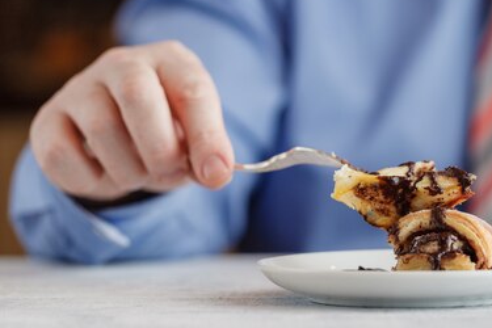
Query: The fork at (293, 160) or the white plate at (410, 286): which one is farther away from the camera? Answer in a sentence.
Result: The fork is farther.
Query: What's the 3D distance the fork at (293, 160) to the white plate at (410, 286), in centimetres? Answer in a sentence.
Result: I'd say 20.8cm.
